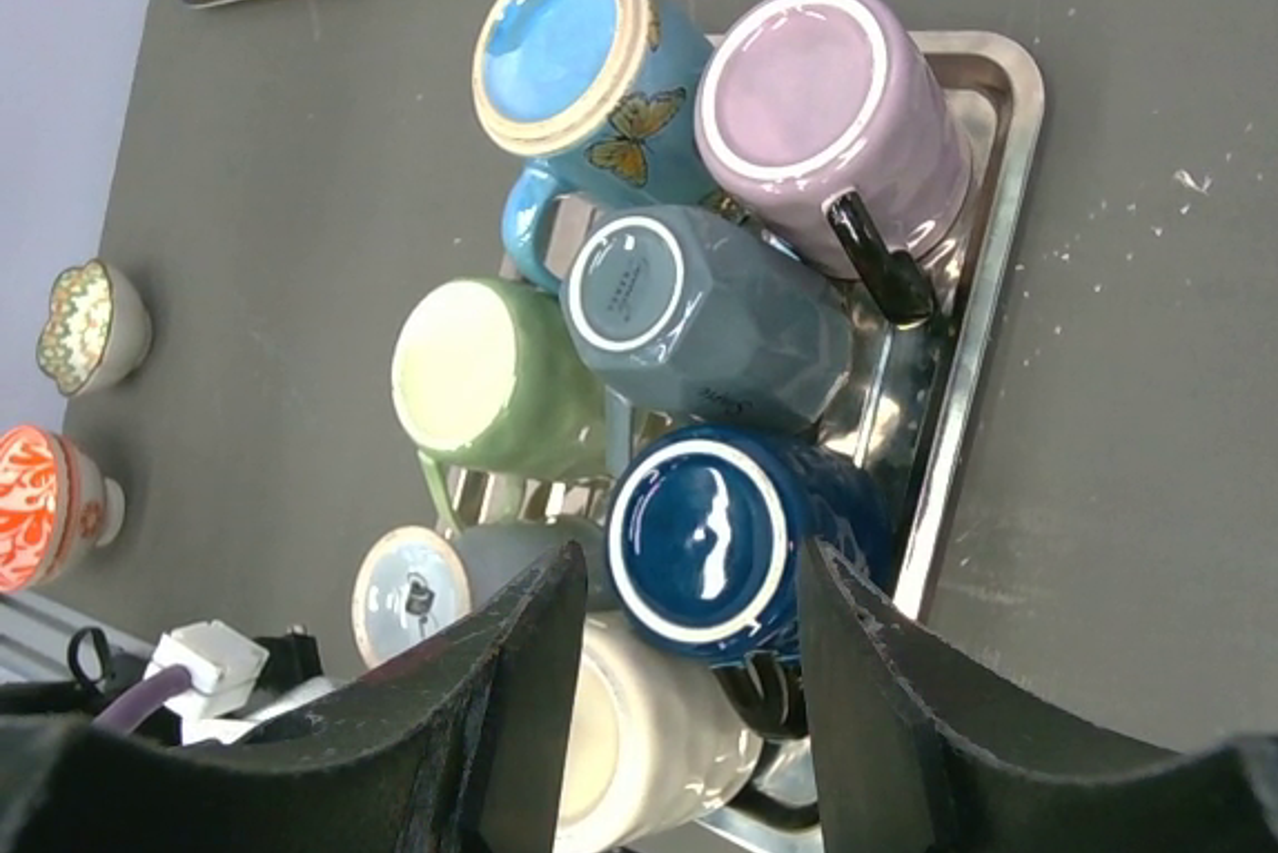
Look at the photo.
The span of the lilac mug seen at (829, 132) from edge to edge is 8cm.
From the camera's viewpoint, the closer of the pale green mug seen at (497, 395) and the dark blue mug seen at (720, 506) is the dark blue mug.
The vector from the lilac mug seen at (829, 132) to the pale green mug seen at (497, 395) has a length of 16cm.
